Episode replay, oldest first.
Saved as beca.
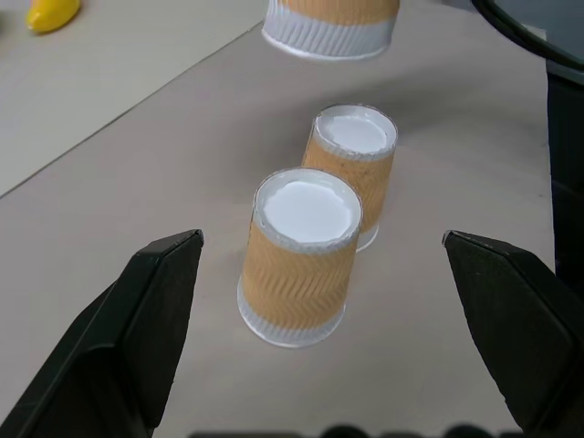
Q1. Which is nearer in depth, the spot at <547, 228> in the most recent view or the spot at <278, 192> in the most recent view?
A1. The spot at <278, 192> in the most recent view.

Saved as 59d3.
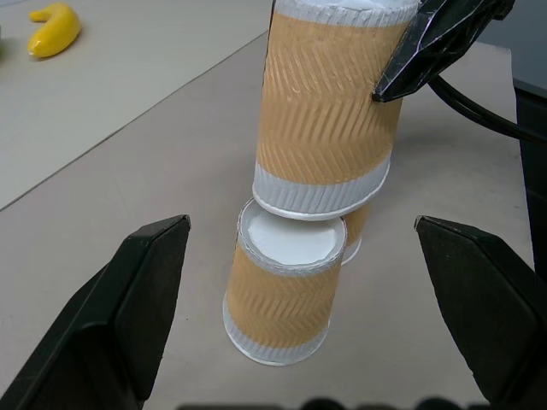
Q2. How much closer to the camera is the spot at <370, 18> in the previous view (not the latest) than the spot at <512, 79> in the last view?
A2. 300 mm.

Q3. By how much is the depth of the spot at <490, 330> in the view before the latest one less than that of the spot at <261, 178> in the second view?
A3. 78 mm.

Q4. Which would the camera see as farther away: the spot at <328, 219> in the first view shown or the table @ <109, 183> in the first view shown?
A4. The table @ <109, 183> in the first view shown.

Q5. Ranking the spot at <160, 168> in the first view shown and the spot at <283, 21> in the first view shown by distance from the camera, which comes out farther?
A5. The spot at <160, 168> in the first view shown.

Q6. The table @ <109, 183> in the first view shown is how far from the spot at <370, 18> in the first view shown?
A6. 220 mm.

